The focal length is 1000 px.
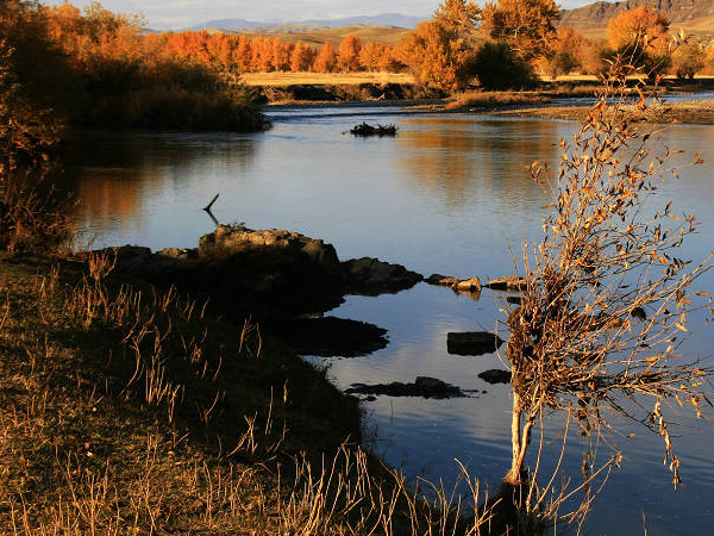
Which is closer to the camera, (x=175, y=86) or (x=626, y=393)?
(x=626, y=393)

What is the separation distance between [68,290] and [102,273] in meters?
1.79

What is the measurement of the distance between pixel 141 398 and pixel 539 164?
13.6ft

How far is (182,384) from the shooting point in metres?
10.2

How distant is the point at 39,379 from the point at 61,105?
3872cm

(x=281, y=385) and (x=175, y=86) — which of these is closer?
(x=281, y=385)

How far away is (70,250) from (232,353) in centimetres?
600

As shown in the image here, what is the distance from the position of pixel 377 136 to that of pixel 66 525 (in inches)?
2010

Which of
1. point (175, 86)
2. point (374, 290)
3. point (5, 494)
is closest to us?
point (5, 494)

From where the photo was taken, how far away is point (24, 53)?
41.5 meters

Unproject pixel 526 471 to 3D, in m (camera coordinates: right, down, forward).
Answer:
(1.57, 1.88, 9.21)

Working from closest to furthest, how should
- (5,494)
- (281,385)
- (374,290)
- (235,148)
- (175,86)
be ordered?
(5,494) → (281,385) → (374,290) → (235,148) → (175,86)

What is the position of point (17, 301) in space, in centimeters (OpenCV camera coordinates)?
(-380, 38, 1162)

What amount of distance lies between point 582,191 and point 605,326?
1.20 meters

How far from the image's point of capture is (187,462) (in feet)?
25.2

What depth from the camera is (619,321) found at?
28.5ft

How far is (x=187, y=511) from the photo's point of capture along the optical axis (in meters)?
6.87

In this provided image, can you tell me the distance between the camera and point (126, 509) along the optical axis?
22.3 ft

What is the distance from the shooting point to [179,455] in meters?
7.85

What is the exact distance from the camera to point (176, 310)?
45.8 ft

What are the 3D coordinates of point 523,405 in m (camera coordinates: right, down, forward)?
(1.49, 1.23, 8.92)

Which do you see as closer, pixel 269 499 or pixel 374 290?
pixel 269 499

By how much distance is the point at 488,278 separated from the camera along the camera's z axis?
2082cm
